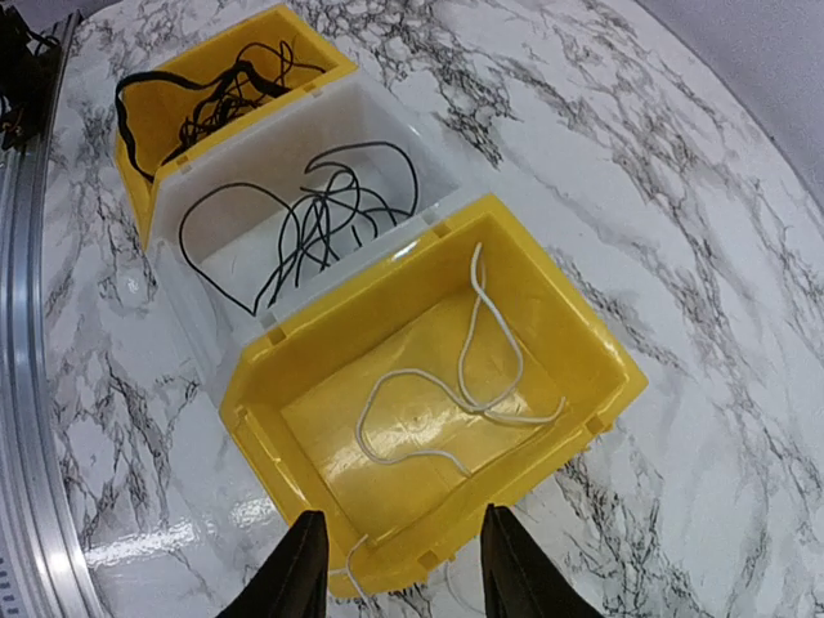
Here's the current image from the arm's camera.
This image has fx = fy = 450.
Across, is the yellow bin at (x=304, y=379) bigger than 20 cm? no
